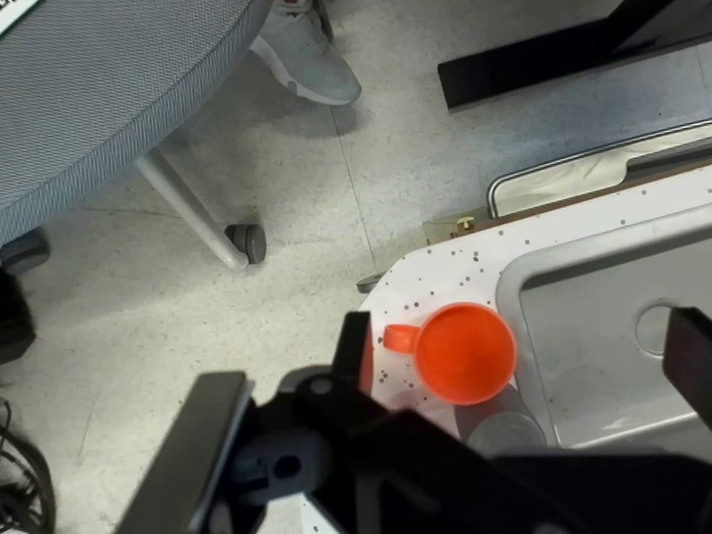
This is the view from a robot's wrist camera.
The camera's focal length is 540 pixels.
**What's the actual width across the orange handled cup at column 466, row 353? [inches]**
2.3 in

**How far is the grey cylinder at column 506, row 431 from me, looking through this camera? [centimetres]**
27.6 cm

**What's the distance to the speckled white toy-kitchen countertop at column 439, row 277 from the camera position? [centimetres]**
34.1 cm

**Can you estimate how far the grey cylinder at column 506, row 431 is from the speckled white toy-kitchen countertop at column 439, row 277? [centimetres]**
10.6 cm

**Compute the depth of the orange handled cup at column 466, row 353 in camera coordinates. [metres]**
0.306 m

